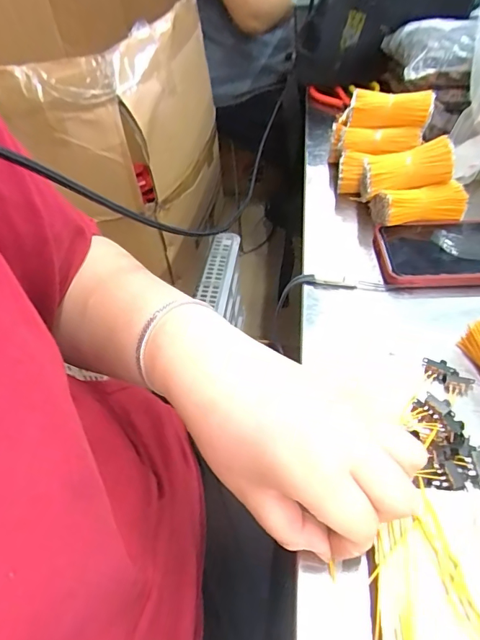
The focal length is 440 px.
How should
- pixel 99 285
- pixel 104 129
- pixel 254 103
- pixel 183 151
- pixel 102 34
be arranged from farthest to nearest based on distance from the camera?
pixel 254 103
pixel 102 34
pixel 183 151
pixel 104 129
pixel 99 285

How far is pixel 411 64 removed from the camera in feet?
1.64

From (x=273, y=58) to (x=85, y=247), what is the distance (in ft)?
3.24

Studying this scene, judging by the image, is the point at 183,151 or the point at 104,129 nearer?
the point at 104,129

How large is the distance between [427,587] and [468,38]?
1.796 ft

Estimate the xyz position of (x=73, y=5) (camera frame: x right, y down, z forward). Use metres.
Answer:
(-0.356, -0.675, 0.935)

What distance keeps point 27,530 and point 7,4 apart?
1197 mm

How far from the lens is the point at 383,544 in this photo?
0.23 m

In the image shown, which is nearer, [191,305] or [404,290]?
[191,305]

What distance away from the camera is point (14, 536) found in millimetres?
157

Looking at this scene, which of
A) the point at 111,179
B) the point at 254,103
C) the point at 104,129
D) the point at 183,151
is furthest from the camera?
the point at 254,103

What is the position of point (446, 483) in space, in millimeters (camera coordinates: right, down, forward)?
(121, 96, 255)

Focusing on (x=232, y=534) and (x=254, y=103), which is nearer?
(x=232, y=534)

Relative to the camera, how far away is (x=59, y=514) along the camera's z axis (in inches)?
6.86

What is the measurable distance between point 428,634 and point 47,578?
0.17 metres

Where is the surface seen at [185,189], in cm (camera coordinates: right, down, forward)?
(-10.0, -24.0, 80.0)

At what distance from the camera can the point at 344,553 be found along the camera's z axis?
232mm

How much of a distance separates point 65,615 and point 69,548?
25 millimetres

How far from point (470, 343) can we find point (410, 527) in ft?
0.49

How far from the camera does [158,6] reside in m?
0.85

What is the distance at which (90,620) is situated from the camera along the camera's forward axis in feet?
0.60

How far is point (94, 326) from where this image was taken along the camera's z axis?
0.30 metres

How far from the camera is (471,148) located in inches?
17.60
